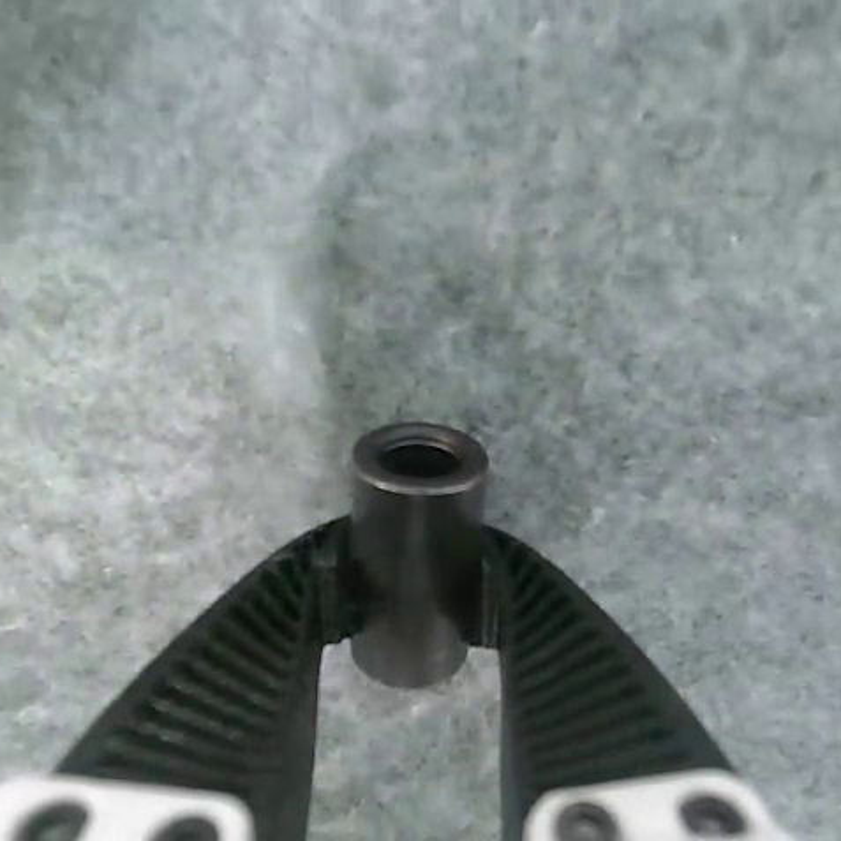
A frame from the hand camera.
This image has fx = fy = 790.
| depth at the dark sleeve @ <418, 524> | 10.6 centimeters |
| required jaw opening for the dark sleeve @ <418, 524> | 1.9 centimeters |
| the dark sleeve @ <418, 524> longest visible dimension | 4.0 centimeters |
